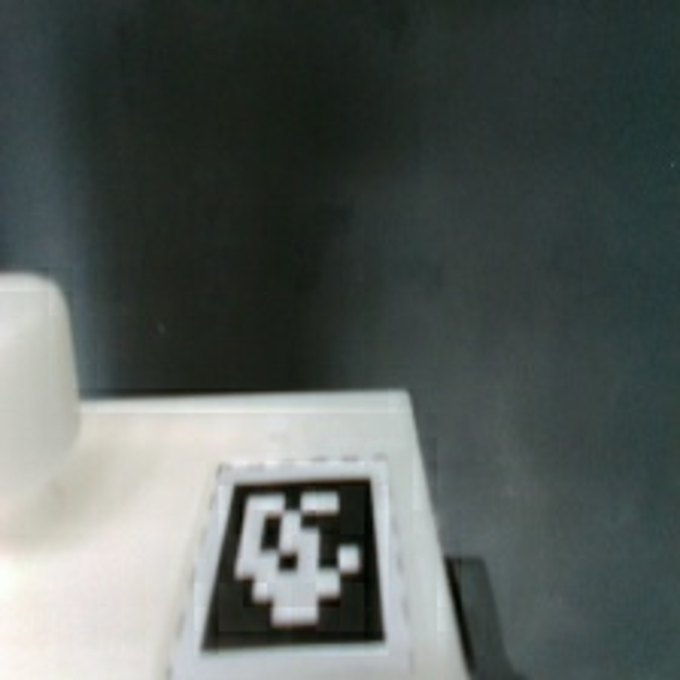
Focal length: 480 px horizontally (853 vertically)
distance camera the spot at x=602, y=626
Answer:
Along the camera's viewing axis, the spot at x=602, y=626 is 15.6 cm out.
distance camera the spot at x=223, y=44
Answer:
Along the camera's viewing axis, the spot at x=223, y=44 is 11.9 cm out.
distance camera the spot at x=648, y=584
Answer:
Along the camera's viewing axis, the spot at x=648, y=584 is 15.3 cm out.
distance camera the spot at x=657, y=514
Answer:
Along the camera's viewing axis, the spot at x=657, y=514 is 14.8 cm out.
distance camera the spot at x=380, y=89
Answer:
Along the camera's viewing axis, the spot at x=380, y=89 is 12.2 cm out.
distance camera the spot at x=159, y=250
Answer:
Along the camera's viewing axis, the spot at x=159, y=250 is 12.8 cm out.
